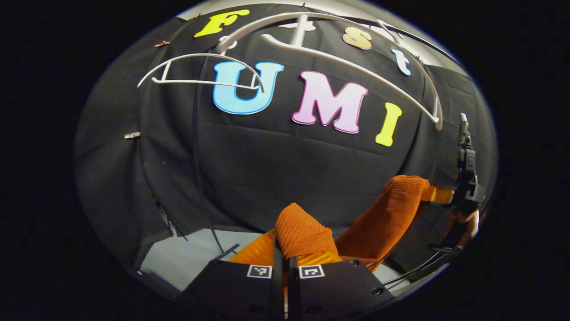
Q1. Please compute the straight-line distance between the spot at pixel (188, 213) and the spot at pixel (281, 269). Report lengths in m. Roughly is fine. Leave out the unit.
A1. 1.04

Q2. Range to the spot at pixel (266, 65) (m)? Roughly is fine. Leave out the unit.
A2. 0.45

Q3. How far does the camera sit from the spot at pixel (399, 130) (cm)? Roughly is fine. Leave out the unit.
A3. 60

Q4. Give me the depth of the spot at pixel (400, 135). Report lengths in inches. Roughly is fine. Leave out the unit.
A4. 24

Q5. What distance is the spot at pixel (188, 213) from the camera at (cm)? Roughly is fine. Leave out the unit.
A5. 78

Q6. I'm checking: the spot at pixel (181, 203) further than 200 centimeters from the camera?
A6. no

